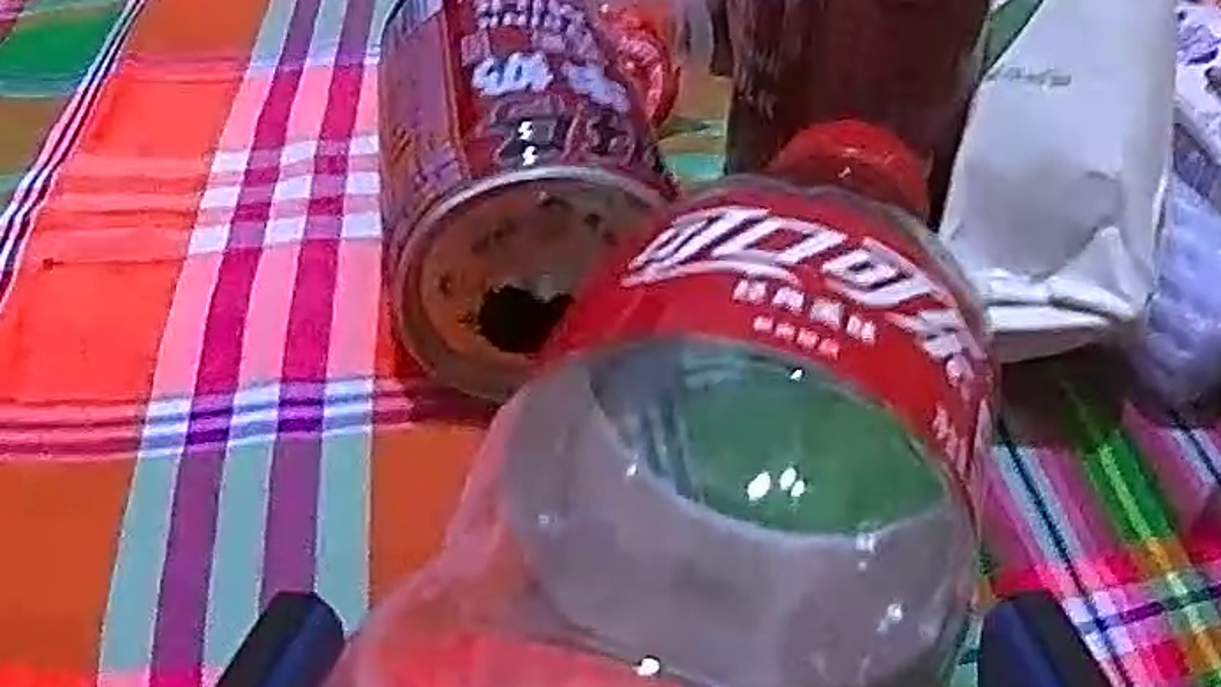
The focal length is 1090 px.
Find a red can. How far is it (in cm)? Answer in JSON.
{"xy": [520, 162], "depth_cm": 16.1}
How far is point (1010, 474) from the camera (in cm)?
17.9
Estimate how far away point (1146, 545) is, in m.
0.17
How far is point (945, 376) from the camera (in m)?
0.11
